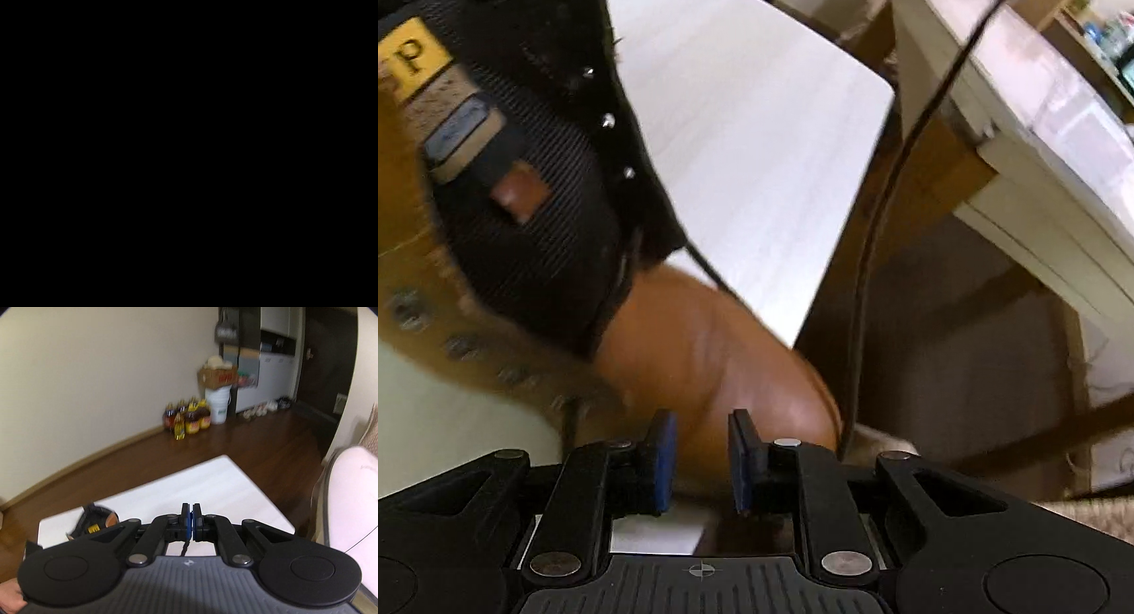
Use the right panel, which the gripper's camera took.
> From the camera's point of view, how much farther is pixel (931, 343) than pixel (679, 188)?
around 1020 millimeters
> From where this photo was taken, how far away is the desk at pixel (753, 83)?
around 408 millimeters
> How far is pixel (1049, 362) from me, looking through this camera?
around 1623 millimeters
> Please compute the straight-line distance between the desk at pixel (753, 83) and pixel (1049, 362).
around 1687 millimeters
